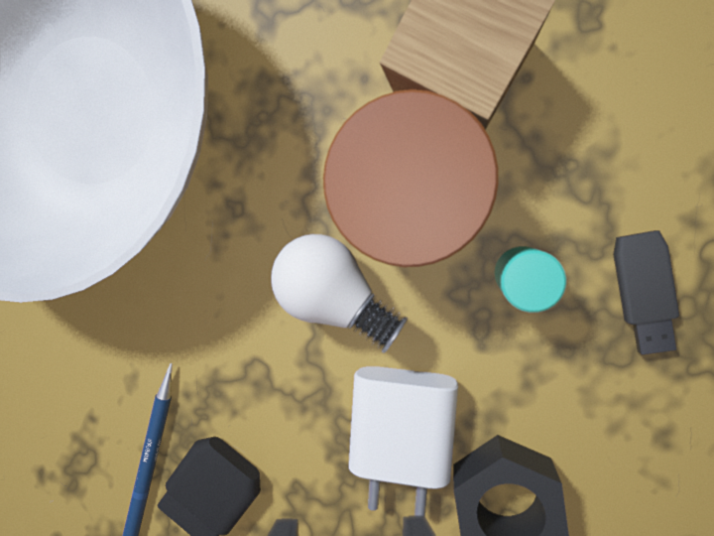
How far from the camera would you say the block near column 464, row 49 is? No need to be exact. Reply in plain English. Maybe 6 inches.
Is the cylinder near column 411, row 178 farther from the camera than the bulb near column 330, row 289, or is it the other way around? Reply in plain English. The more distant is the bulb.
Work out which of the point at column 493, row 159 and the point at column 352, row 344 is closer to the camera. Reply in plain English. It's the point at column 493, row 159.
Depth reading at the nut near column 510, row 469? No need to be exact. Reply in plain English. 7 inches or so.
How far is the plug near column 403, row 430 from the cylinder near column 411, row 178? No need to be exact. Reply in plain English. They're about 4 inches apart.
closer to camera: the point at column 314, row 8 or the point at column 91, row 388? Reply in plain English. Should be the point at column 314, row 8.
